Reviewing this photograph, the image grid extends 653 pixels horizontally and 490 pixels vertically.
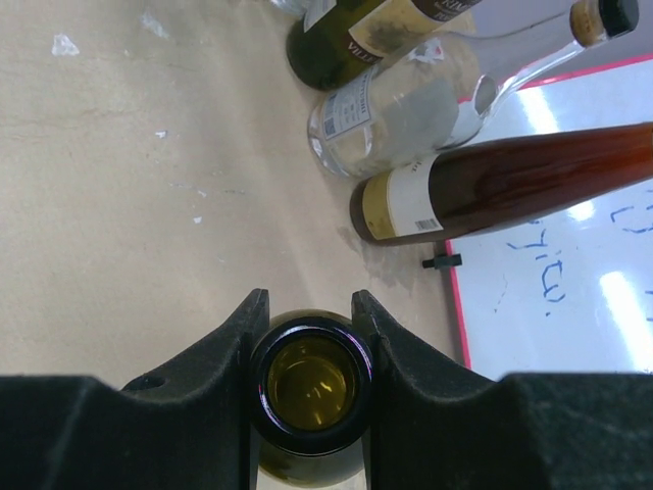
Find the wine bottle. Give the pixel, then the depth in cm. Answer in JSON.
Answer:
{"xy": [309, 384], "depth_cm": 10.3}

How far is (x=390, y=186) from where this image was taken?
395 mm

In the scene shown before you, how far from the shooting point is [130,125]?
32.8 cm

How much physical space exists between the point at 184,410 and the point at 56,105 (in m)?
0.330

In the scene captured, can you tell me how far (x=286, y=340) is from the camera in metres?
0.101

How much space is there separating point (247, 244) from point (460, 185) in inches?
7.03

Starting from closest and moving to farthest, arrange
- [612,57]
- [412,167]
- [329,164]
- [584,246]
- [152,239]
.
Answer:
[152,239], [412,167], [329,164], [584,246], [612,57]

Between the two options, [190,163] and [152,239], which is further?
[190,163]

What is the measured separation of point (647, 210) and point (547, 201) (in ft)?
0.704

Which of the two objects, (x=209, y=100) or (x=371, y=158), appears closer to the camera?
(x=209, y=100)

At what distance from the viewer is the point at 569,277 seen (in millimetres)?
460

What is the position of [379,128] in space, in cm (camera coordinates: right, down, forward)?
(4.3, -9.6, 36.6)

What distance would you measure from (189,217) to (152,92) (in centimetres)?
10.1

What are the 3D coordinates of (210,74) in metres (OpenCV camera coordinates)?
(-0.097, -0.144, 0.371)

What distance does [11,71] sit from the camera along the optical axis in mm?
287

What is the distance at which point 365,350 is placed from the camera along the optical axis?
0.321 ft

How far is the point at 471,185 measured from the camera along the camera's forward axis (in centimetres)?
33.6

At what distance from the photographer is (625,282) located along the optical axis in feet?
1.467
